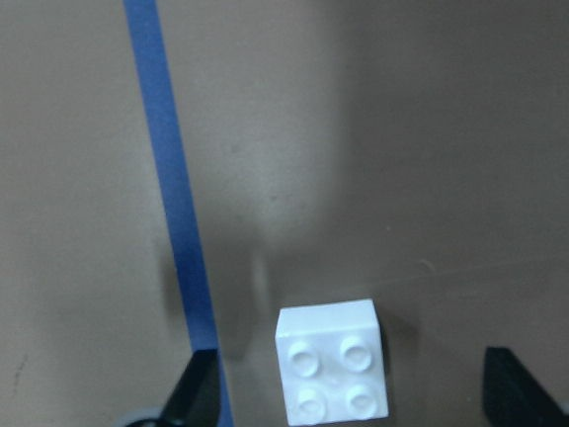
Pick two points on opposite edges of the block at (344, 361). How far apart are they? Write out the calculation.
Real size ≈ 3.2 cm
Edges: (279, 368), (382, 357)
Size in the image = √((382 - 279)² + (368 - 357)²) = 104 px
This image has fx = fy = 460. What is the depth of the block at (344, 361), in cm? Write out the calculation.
Distance from the camera = focal length · real size / size in the image = 460 · 3.2 / 104 = 14.2 cm
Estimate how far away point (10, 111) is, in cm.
15.1
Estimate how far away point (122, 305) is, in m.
0.164
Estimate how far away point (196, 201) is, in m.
0.156
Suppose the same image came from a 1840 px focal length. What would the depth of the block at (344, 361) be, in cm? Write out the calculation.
Distance from the camera = focal length · real size / size in the image = 1840 · 3.2 / 104 = 56.6 cm
